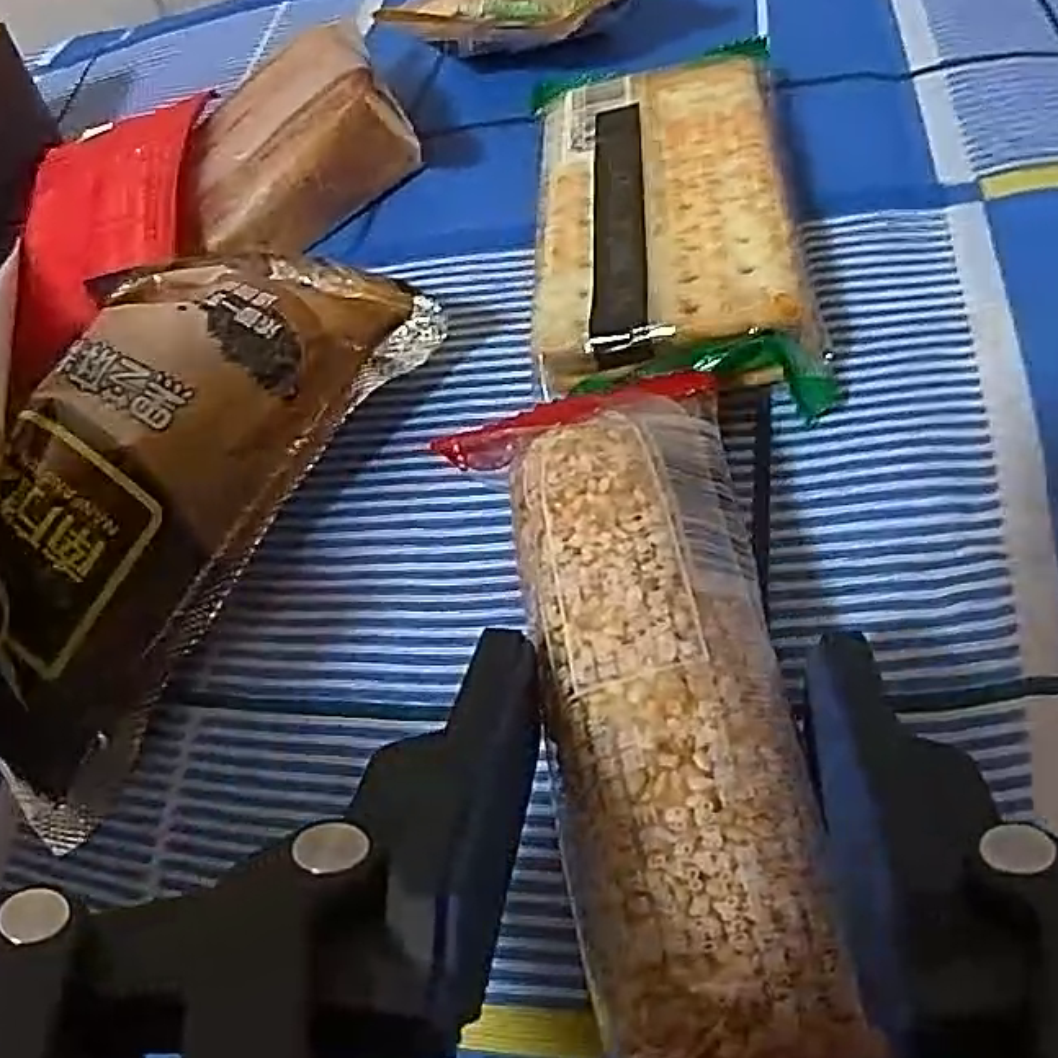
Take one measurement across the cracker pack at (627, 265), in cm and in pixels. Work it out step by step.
True size ≈ 4.7 cm
Edge pixels: (533, 286), (798, 229)
Apparent size = sqrt((798 - 533)^2 + (286 - 229)^2) = 271 px
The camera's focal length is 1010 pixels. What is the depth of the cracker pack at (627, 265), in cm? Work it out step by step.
Depth = focal length * true size / apparent size = 1010 * 4.7 / 271 = 17.5 cm
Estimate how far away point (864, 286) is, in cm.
18.5
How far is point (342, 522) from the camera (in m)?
0.17
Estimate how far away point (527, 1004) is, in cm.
11.1
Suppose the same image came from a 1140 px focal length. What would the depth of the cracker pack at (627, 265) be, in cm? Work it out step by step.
Depth = focal length * true size / apparent size = 1140 * 4.7 / 271 = 19.8 cm
